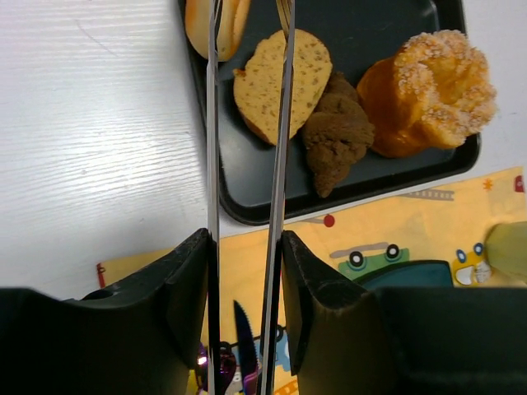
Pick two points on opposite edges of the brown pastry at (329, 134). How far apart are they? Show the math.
True size ≈ 6.5 cm
Edge pixels: (306, 122), (365, 154)
Size in the image = √((365 - 306)² + (154 - 122)²) = 67 px
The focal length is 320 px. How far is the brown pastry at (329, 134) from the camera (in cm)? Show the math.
Distance from the camera = focal length · true size / size in the image = 320 · 6.5 / 67 = 31.0 cm
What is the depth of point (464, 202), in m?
0.417
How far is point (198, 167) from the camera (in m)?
0.295
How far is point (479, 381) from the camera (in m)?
0.029
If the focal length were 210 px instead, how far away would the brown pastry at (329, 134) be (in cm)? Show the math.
Distance from the camera = focal length · true size / size in the image = 210 · 6.5 / 67 = 20.4 cm
